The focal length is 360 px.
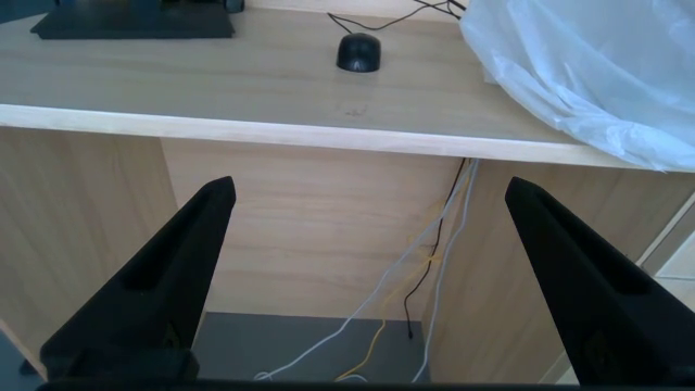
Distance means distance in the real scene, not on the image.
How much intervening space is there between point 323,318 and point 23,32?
1.004 metres

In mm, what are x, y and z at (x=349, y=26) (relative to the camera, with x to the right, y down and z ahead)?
(3, -271, 536)

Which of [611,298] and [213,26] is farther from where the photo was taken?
[213,26]

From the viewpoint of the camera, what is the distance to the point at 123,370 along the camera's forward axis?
6.0cm

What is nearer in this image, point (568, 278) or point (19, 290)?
point (568, 278)

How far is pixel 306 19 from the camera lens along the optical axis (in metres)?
0.537

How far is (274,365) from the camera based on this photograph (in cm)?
105.3

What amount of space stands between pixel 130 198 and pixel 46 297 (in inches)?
9.04

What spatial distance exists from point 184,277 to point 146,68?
328mm

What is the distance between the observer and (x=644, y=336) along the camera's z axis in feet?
0.222

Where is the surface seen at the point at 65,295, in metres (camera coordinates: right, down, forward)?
(-0.422, 0.142, 0.509)

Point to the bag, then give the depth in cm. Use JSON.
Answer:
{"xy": [586, 76], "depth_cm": 27.2}

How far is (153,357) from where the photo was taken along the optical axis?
0.063 m

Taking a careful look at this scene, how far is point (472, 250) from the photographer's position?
31.73 inches

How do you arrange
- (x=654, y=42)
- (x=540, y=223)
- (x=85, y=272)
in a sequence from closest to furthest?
1. (x=540, y=223)
2. (x=654, y=42)
3. (x=85, y=272)

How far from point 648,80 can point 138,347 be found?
1.104 ft

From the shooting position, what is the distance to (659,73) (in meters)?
0.241

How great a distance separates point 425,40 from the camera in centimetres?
50.9
